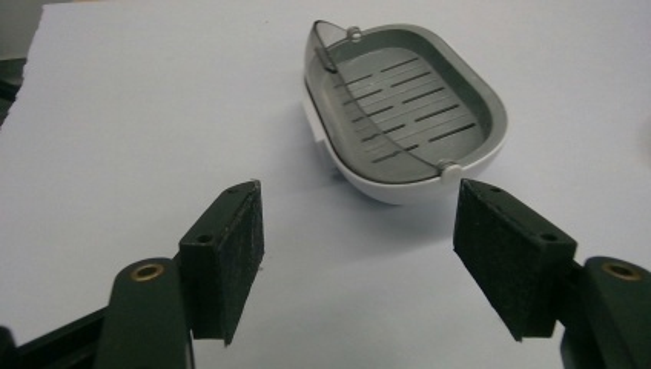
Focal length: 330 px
closer to camera (the point at (146, 271) vs the point at (482, 97)) = point at (146, 271)
the soap dish located at (407, 116) ↔ the point at (579, 325) distance (centimetres) = 13.9
the point at (512, 317) camera depth (centimetres) = 7.7
Euclidean the point at (510, 94)–the point at (512, 317) (centimetres) = 23.9
camera range to the point at (442, 191) (centimetres) = 15.3
greater camera distance (the soap dish located at (407, 116), the point at (510, 94)) = point at (510, 94)
depth to the point at (579, 325) (centimetres) = 6.3
true distance the point at (442, 191) to the point at (146, 271) (centimetres) = 12.6
